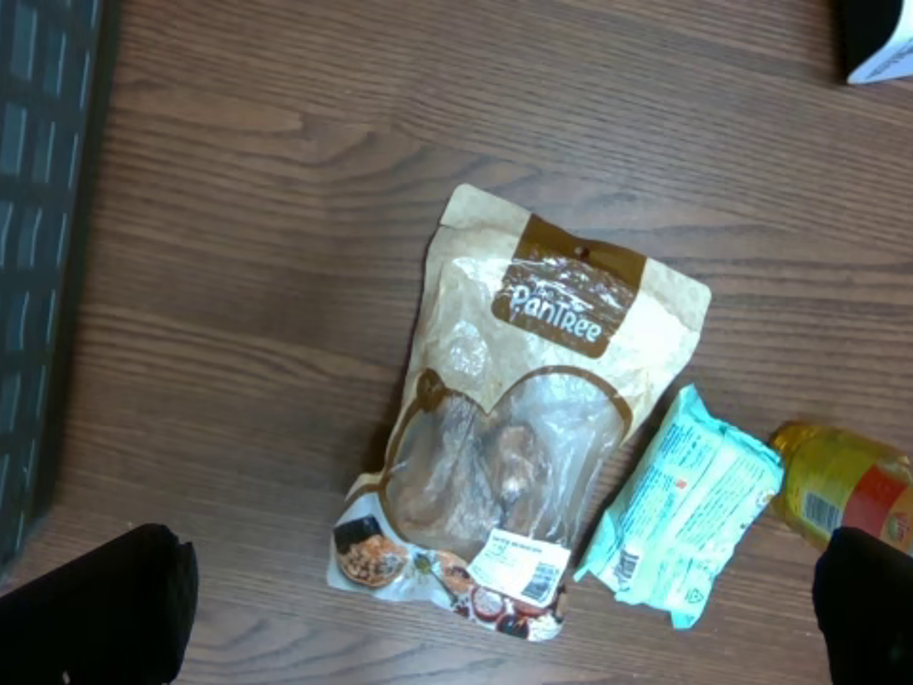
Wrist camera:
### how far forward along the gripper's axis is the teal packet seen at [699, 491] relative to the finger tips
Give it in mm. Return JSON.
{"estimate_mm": 196}

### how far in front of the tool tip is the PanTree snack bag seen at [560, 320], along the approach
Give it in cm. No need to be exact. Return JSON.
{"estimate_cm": 23}

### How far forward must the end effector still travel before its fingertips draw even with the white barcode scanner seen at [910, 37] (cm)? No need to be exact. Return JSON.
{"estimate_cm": 26}

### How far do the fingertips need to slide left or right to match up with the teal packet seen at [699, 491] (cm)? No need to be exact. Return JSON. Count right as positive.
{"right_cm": 12}

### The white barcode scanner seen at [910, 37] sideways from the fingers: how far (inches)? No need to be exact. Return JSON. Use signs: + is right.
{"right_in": 8}

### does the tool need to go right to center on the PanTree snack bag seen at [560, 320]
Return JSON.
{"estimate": true}

